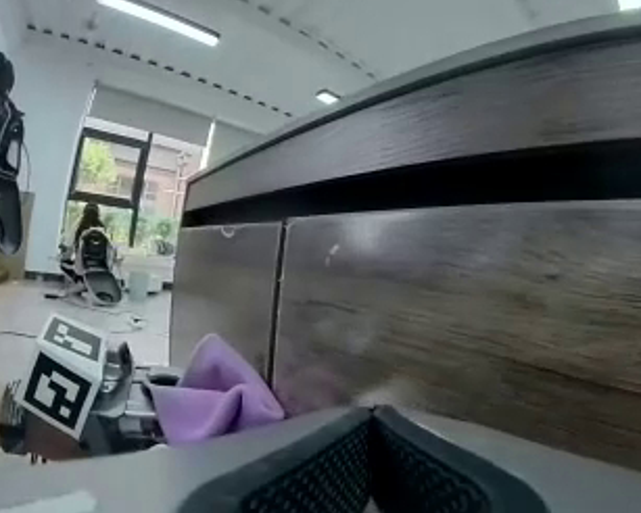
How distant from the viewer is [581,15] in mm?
1698

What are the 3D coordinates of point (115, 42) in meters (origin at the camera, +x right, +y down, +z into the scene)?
(-2.657, -2.620, 3.258)

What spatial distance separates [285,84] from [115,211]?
2880 mm

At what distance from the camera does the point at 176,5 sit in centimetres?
255.2

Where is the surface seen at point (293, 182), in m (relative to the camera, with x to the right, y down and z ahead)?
(-0.024, -0.064, 0.274)

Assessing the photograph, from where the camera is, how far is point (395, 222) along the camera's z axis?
182 mm

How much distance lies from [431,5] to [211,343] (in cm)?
313.4

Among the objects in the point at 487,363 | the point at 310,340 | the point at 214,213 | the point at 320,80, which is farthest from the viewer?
the point at 320,80

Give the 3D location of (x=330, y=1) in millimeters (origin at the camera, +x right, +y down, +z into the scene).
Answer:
(18, -2300, 2401)

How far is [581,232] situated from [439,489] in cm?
10.8

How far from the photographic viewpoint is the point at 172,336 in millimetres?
573

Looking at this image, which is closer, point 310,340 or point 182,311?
point 310,340

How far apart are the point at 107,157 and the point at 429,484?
5.02 m

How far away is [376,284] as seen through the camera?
0.19 meters

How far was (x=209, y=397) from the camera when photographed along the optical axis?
272mm

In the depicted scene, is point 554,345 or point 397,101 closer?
point 554,345

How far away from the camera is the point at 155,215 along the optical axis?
4373 millimetres

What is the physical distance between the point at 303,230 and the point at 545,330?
19.2 cm

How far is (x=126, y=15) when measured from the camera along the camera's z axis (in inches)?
108.40

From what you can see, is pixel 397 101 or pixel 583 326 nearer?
pixel 583 326

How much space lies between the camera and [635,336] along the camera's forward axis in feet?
0.26

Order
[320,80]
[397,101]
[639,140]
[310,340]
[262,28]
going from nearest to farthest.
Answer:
[639,140], [397,101], [310,340], [262,28], [320,80]
